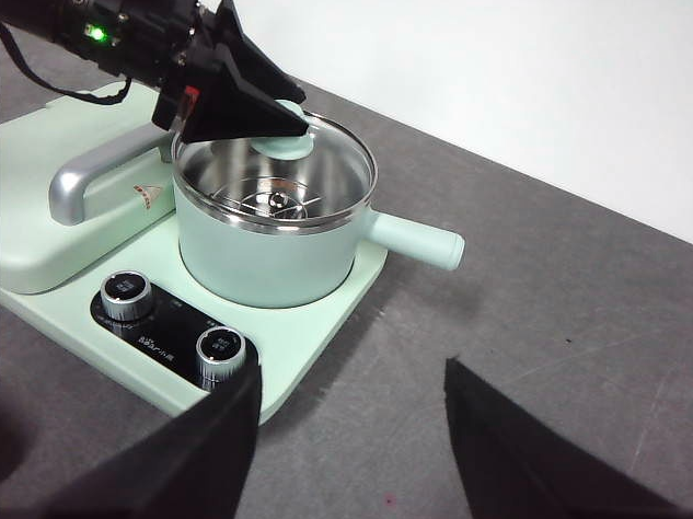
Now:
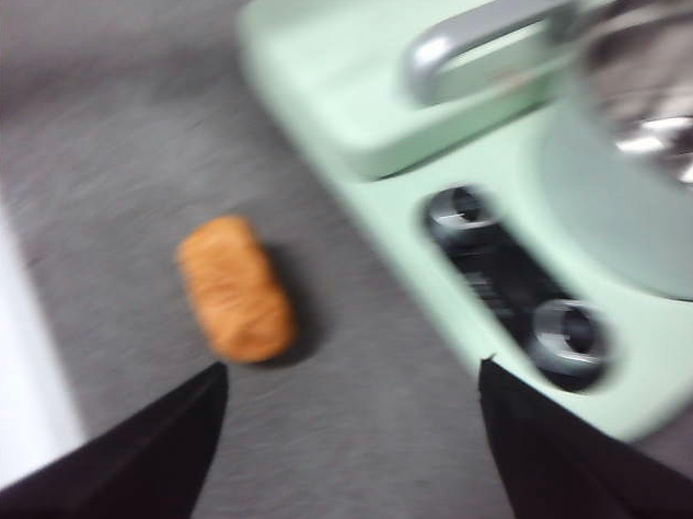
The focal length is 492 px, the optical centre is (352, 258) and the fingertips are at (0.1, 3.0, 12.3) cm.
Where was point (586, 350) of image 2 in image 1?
[232, 355]
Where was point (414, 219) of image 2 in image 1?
[93, 310]
